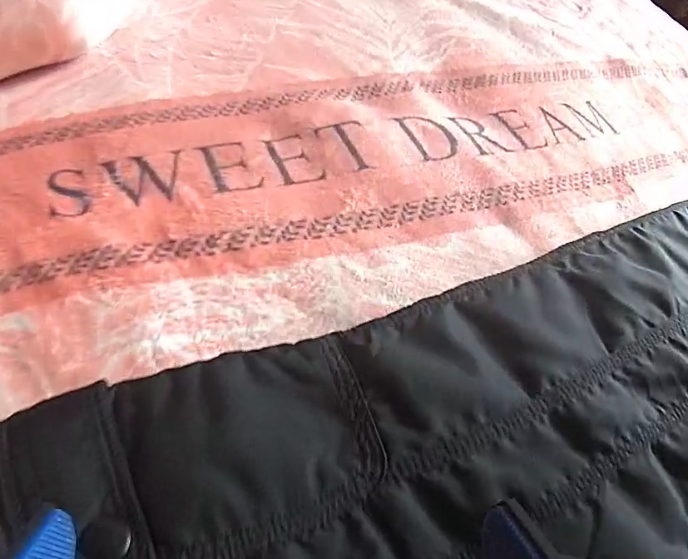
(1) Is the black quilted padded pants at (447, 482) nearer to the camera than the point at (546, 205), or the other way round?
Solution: the black quilted padded pants at (447, 482)
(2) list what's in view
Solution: A pink patterned bedspread with lettering, a black padded garment with a snap, part of a pillow or folded pink cloth, and two blue gripper tips.
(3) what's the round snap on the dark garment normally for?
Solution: It's normally used to fasten the garment closed.
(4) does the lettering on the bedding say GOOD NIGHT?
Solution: no, it says SWEET DREAM
